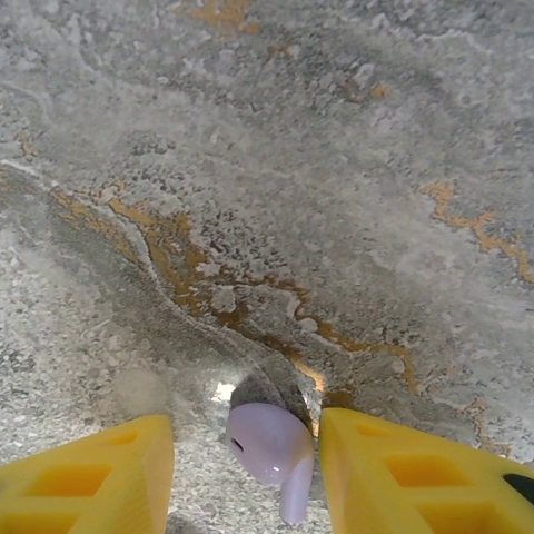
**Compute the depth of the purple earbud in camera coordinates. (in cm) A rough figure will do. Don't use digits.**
Nine centimetres.

